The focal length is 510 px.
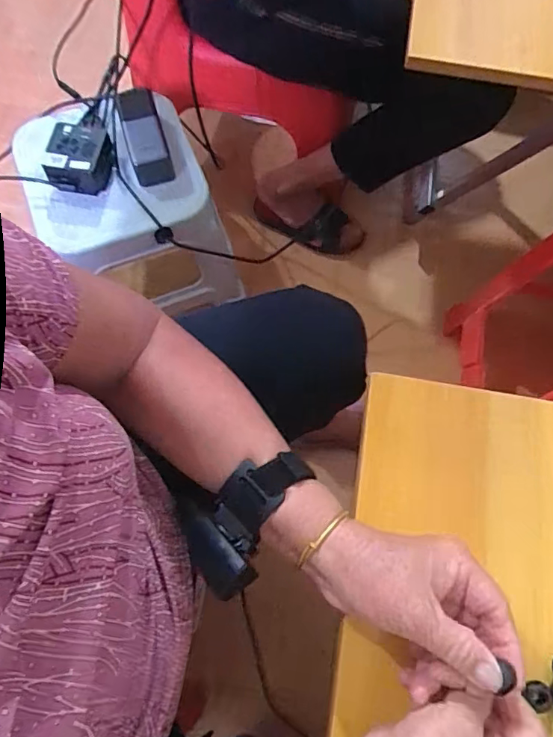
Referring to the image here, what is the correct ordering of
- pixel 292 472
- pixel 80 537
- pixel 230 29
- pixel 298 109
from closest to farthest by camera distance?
1. pixel 80 537
2. pixel 292 472
3. pixel 230 29
4. pixel 298 109

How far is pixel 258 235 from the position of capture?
108.2 centimetres

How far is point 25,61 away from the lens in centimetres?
115.3

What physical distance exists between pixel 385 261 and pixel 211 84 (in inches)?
18.22

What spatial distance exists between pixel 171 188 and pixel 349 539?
614 mm

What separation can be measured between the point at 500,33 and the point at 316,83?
0.27 m

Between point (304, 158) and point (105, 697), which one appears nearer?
point (105, 697)

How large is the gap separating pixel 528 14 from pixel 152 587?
833 mm

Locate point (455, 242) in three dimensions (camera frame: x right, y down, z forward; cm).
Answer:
(35.3, -24.8, 101.3)

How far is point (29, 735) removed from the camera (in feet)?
0.75

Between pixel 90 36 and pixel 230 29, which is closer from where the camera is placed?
pixel 230 29

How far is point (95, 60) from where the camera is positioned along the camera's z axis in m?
0.94

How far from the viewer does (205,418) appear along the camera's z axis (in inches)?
13.27

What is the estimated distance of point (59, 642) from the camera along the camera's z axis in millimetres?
248

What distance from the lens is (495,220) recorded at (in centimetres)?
112.6

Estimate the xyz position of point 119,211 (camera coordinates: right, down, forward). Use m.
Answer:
(-0.227, -0.227, 0.744)

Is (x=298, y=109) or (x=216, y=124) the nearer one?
(x=298, y=109)

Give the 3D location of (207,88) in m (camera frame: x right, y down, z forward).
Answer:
(-0.115, -0.467, 0.858)

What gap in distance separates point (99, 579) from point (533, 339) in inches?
39.59

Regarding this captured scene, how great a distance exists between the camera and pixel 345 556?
0.30 metres

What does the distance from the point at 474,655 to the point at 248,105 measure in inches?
33.97

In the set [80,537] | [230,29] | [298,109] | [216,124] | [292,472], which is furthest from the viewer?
[216,124]

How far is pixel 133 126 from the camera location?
73.9 cm
